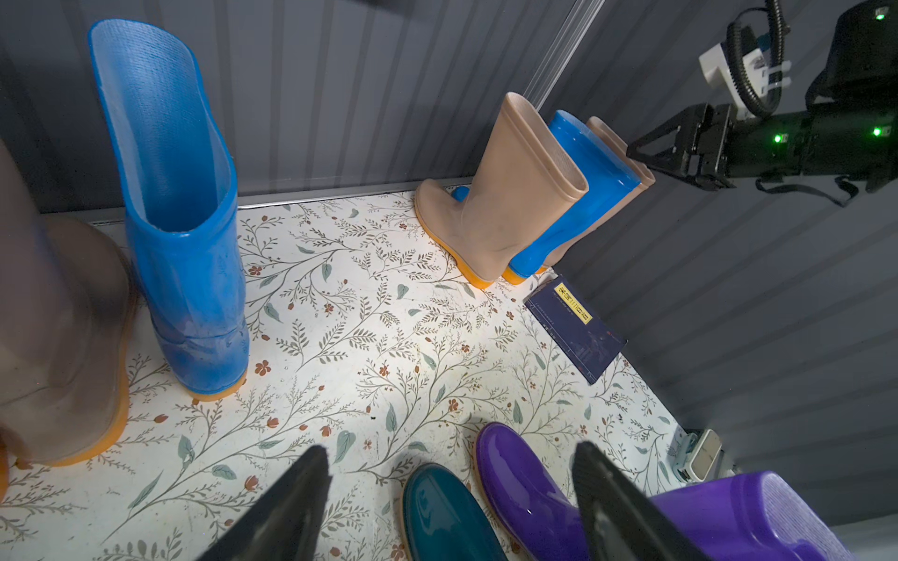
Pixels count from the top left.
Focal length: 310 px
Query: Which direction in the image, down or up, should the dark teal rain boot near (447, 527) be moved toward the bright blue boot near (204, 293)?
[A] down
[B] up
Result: [B] up
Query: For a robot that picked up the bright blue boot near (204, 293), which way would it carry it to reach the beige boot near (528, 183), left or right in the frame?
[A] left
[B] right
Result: [B] right
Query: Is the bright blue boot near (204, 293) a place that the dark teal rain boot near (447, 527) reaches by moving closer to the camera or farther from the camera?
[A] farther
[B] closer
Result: [B] closer
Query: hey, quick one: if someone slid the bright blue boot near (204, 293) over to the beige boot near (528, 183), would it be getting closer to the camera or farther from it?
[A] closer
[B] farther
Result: [B] farther
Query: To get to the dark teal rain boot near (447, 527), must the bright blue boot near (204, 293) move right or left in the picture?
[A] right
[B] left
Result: [A] right
